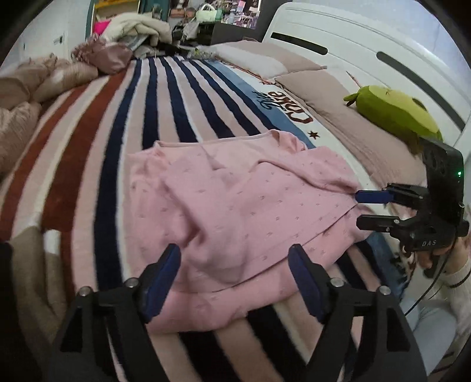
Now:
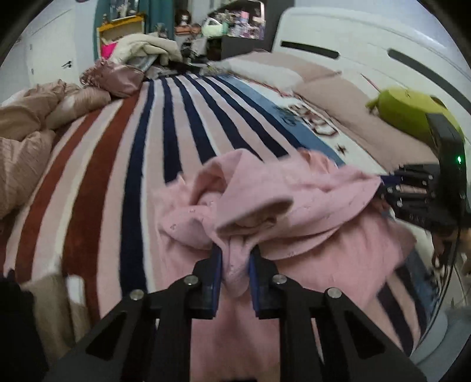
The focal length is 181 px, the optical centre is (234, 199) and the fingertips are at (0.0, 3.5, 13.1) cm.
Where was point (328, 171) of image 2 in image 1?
[297, 151]
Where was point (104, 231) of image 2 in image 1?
[82, 190]
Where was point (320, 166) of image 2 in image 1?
[288, 144]
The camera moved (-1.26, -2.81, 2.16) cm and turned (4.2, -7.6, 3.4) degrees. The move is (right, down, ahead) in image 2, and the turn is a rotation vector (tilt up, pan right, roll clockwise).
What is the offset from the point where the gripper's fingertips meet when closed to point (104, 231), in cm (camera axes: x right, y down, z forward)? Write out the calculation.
In image 1: (82, 190)
Lens distortion: too large to triangulate
Estimated depth ≈ 19.3 cm
Right of the camera ≈ -17.3 cm
Down from the camera ≈ 4.2 cm
From the fingertips = (right, down, depth) - fingertips = (-17.3, 4.2, 19.3) - (0.0, 3.5, 13.1) = (-17.3, 0.7, 6.2) cm
Is that point where the fingertips would close? no
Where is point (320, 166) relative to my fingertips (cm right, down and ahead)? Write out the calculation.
In image 1: (288, 144)
Lens distortion: too large to triangulate
Estimated depth ≈ 29.1 cm
Right of the camera ≈ 15.3 cm
Down from the camera ≈ -5.9 cm
From the fingertips = (right, down, depth) - fingertips = (15.3, -5.9, 29.1) - (0.0, 3.5, 13.1) = (15.3, -9.4, 16.0) cm
Is that point where the fingertips would close? no
